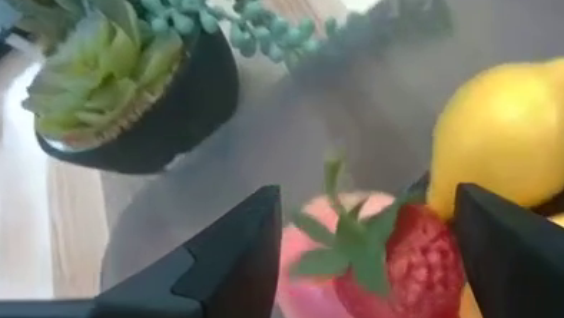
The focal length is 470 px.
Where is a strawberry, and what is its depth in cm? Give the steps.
Position in the image: (388, 257)
Endpoints: (296, 216), (459, 293)
Apparent size = √((459 − 296)² + (293 − 216)²) = 180 px
Actual size ≈ 5.0 cm
Distance = focal length × actual size / apparent size = 470 × 5.0 / 180 = 13.1 cm
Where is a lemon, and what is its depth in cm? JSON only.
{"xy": [513, 128], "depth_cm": 13.3}
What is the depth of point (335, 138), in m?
0.213
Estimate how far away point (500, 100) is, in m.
0.136
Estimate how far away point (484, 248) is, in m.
0.090
